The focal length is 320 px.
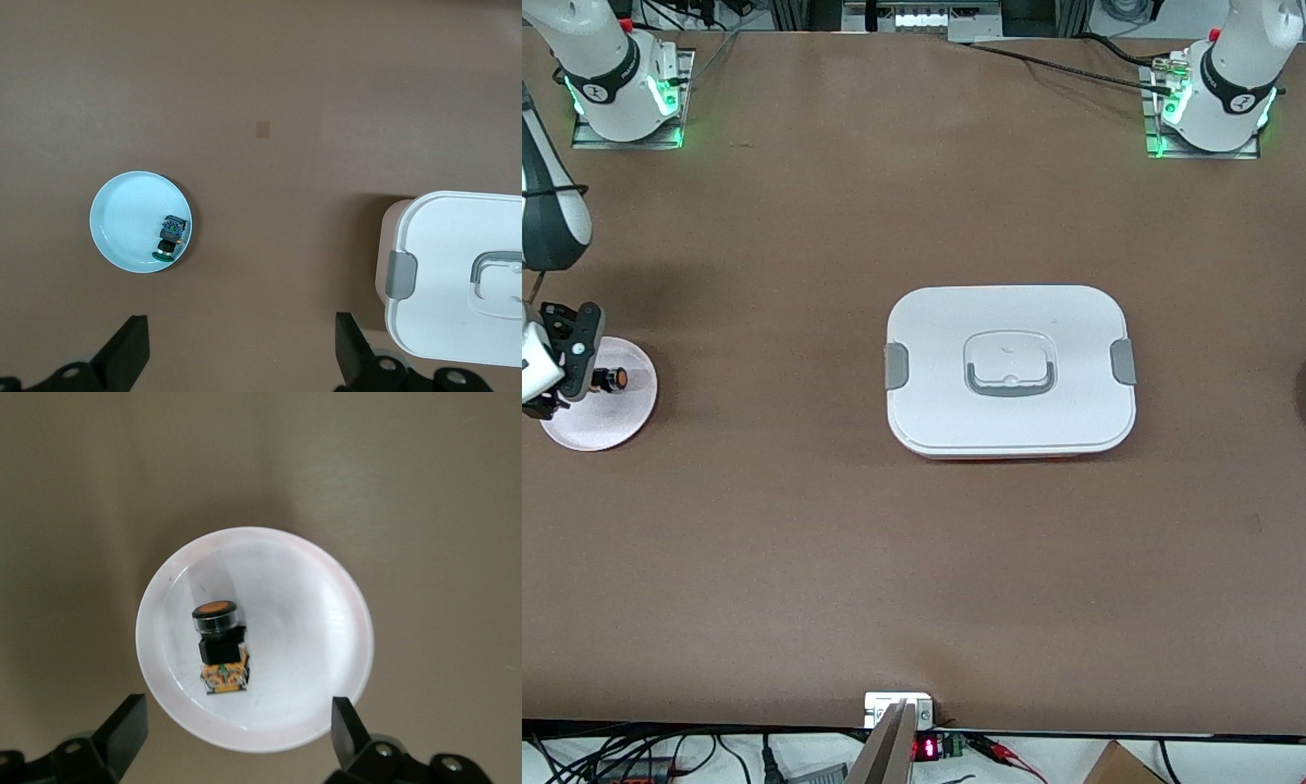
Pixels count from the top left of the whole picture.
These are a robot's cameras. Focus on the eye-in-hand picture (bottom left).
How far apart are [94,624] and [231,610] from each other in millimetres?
129

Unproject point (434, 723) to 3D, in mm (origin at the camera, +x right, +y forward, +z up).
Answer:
(146, 266, -115)

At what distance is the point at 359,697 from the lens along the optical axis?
0.874 ft

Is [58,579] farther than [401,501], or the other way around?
[58,579]

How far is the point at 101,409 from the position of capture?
0.772 feet

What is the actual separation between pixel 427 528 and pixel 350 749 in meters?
0.182

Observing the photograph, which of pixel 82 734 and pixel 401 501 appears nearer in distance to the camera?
pixel 401 501

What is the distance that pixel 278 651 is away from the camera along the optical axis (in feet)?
0.848

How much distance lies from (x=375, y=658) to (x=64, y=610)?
267mm

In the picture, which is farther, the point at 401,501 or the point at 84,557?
the point at 84,557

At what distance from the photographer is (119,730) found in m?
0.121

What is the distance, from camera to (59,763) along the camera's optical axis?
0.099 meters

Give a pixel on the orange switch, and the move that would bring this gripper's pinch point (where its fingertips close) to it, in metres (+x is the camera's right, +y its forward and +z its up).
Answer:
(218, 649), offset (-0.022, 0.069, 0.015)

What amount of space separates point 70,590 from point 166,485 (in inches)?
4.84

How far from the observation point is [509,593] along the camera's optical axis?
24.0 cm

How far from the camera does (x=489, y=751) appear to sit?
10.53 inches

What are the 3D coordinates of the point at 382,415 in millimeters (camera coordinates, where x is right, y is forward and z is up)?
(85, 222, 123)

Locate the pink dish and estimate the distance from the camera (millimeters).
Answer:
(325, 637), 250 millimeters

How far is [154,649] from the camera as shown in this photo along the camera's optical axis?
0.260m
